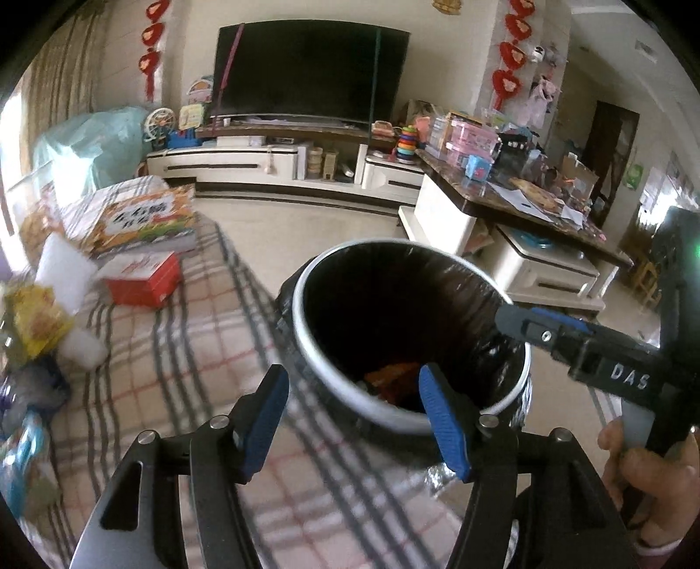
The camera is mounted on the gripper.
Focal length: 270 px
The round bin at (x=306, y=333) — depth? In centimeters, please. 17.0 cm.
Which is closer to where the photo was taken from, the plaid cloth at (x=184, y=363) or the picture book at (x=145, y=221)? The plaid cloth.
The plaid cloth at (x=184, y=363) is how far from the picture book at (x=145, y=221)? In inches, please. 8.8 in.
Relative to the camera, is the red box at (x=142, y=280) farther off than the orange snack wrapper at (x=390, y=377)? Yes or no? No.
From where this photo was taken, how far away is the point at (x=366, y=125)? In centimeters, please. 139.4 cm.
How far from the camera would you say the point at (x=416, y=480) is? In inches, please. 5.5 in.
